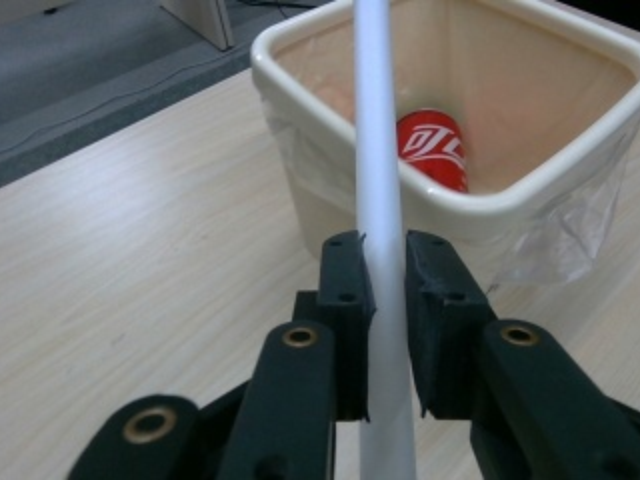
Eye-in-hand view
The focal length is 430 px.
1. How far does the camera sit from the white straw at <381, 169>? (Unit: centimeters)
11.3
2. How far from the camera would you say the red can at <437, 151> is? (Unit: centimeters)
28.8
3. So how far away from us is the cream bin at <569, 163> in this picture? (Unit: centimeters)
16.1
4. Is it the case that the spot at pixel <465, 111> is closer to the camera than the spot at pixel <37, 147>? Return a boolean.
True
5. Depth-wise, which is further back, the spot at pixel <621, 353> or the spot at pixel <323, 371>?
spot at pixel <621, 353>
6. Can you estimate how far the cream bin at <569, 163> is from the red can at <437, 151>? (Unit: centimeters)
13.1
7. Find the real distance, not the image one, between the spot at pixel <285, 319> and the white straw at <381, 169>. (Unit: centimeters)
19.8
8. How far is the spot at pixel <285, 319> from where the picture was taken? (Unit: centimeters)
29.4
